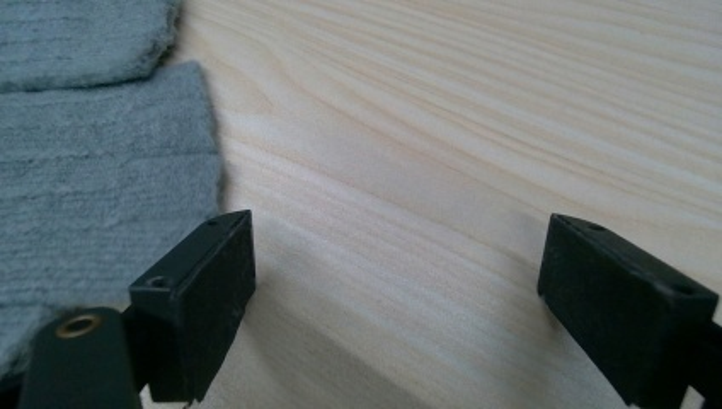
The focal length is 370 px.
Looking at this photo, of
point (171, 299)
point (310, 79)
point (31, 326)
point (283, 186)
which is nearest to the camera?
point (171, 299)

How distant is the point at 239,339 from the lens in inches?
3.78

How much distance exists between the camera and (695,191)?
11.7 centimetres

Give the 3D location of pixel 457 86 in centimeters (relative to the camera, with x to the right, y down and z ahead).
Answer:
(3.7, -4.5, 14.1)

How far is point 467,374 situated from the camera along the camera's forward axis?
9.2 cm

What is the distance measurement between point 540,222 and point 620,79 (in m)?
0.076

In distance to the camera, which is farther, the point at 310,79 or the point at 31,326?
the point at 310,79

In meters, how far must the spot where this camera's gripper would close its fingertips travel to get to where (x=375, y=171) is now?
0.020

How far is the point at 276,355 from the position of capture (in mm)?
94

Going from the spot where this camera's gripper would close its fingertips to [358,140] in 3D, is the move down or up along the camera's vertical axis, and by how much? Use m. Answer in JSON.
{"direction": "up", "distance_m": 0.028}

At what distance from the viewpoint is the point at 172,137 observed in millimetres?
126

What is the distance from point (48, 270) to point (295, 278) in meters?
0.059

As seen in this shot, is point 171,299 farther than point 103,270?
No

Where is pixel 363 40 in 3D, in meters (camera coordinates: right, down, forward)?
(0.001, -0.068, 0.153)

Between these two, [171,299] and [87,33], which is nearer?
[171,299]

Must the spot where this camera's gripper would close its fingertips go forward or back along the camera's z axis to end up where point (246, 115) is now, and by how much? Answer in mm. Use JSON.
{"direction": "forward", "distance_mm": 20}

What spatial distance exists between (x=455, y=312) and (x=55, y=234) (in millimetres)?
108

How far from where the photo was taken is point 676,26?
0.510 feet

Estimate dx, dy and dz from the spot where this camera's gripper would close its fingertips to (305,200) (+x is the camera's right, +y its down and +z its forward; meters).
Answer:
(-0.026, -0.008, 0.004)

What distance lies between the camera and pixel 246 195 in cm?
11.7

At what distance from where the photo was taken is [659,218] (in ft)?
0.370

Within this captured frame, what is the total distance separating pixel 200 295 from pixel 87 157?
0.078m

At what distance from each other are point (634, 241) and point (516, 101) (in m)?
0.061

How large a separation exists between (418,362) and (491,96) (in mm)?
98

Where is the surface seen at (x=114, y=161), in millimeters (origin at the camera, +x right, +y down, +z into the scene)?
(-80, -14, 120)

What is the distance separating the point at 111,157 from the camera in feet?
0.398

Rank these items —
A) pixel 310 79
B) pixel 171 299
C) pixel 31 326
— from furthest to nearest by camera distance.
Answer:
pixel 310 79 > pixel 31 326 > pixel 171 299
